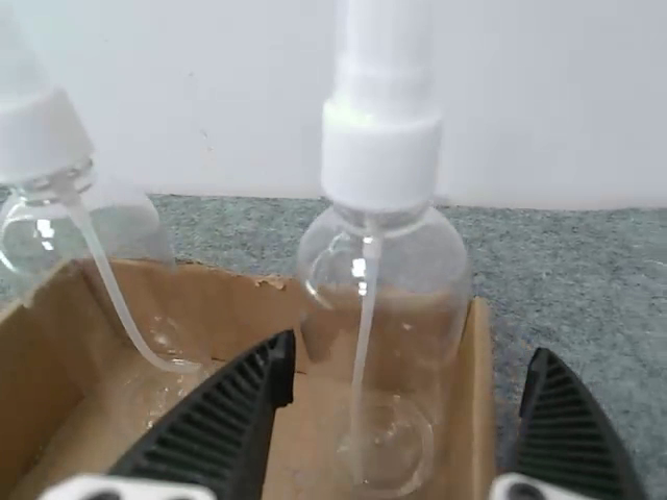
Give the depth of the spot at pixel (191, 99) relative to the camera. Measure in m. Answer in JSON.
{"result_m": 0.372}

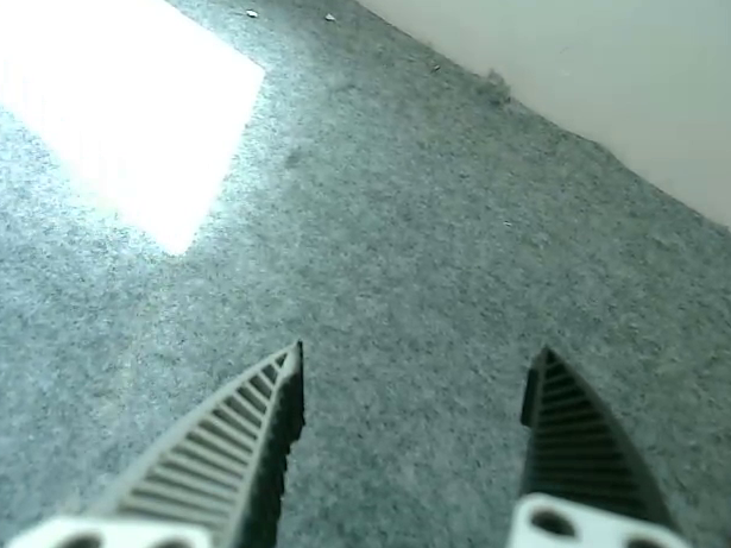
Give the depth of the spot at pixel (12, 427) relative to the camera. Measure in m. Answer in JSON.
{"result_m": 0.169}

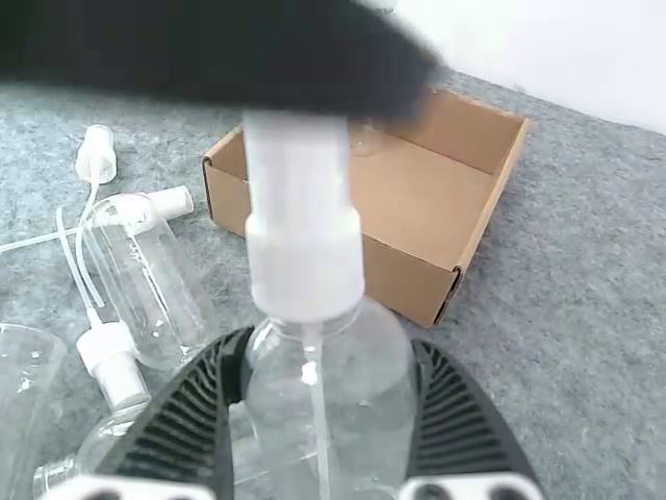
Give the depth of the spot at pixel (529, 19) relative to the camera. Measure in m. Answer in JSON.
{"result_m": 0.449}

